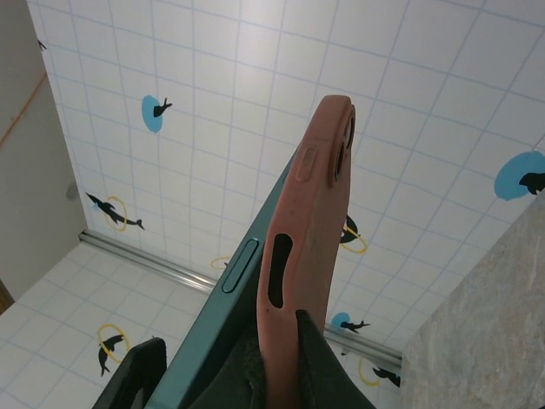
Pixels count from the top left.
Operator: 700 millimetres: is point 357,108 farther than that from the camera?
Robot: no
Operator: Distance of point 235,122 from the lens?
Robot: 630 millimetres.
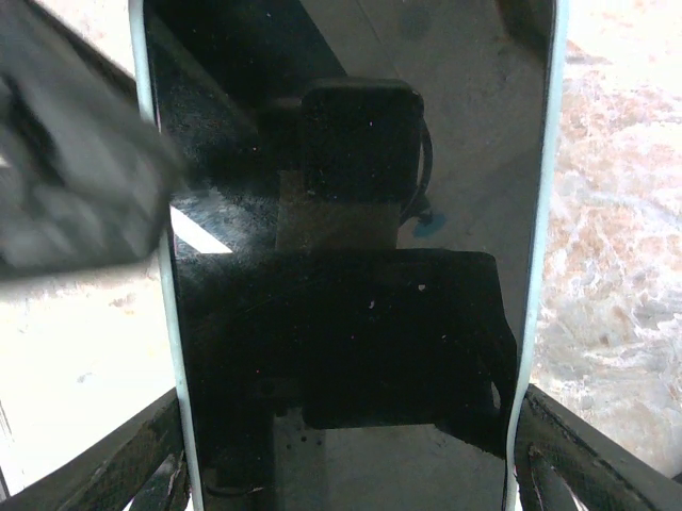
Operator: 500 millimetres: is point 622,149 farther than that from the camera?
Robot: no
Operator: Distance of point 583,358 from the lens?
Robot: 223 millimetres.
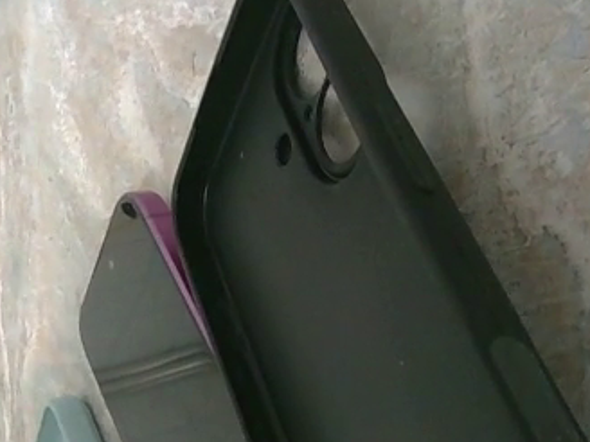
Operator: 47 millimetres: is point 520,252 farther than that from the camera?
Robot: yes
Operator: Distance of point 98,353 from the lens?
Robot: 219 millimetres.
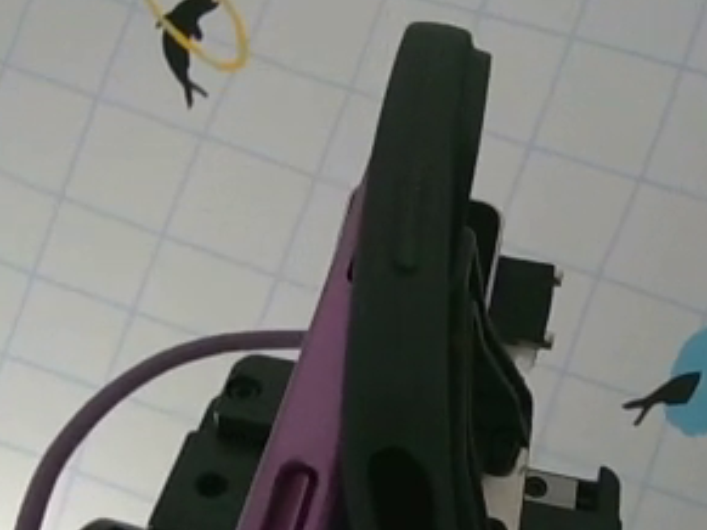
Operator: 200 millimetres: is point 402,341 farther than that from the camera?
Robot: no
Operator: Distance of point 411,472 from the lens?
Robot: 80 millimetres.
